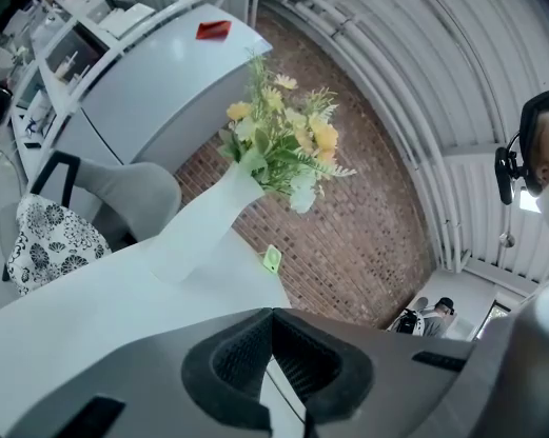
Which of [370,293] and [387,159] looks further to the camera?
[370,293]

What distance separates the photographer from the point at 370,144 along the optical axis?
142.7 cm

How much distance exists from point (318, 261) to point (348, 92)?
1.738 metres

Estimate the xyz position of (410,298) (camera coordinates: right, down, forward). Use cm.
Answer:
(228.5, 128.8, 200.0)

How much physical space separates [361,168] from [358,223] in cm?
54.9

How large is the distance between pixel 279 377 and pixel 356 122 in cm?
189.4

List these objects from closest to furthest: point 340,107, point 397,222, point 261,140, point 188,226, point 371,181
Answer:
point 261,140 < point 188,226 < point 340,107 < point 371,181 < point 397,222

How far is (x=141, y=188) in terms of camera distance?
0.554 metres

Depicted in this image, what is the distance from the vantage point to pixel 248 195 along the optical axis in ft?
0.870

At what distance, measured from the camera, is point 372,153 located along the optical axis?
4.740 feet

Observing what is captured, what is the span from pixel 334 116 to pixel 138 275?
5.627 ft

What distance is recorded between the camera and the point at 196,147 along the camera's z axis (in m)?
1.031

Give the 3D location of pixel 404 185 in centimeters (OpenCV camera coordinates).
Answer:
(154.2, -41.7, 159.6)

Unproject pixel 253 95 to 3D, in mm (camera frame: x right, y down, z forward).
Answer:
(-31, -191, 211)

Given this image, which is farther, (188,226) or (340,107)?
(340,107)

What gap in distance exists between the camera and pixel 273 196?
1300 millimetres

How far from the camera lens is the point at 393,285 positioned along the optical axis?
5.966ft

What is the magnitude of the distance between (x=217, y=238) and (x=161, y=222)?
44.8 centimetres

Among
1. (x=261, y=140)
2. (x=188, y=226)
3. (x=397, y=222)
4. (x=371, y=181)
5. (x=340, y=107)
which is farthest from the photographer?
(x=397, y=222)

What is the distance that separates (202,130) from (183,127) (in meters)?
0.207

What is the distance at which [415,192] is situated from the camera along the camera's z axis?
1655 mm

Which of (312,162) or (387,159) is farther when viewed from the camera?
(387,159)

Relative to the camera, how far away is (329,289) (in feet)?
5.138
